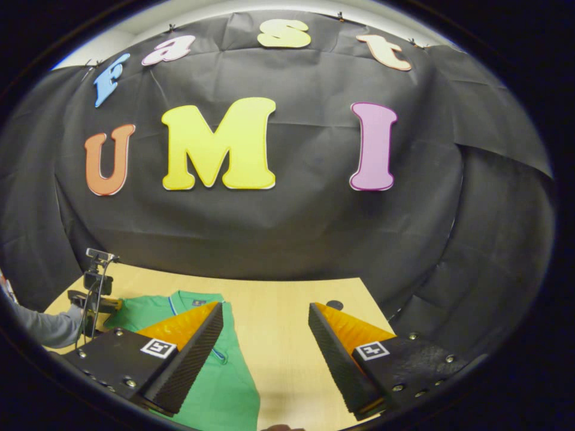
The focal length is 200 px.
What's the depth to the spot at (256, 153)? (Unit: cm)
50.8 centimeters.

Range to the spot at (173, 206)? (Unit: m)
0.529 meters.

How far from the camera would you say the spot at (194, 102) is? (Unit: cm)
45.2 centimeters.

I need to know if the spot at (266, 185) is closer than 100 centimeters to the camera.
Yes.

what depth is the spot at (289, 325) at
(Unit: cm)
43.8 centimeters.

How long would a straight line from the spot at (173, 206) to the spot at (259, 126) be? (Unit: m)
0.381 meters.

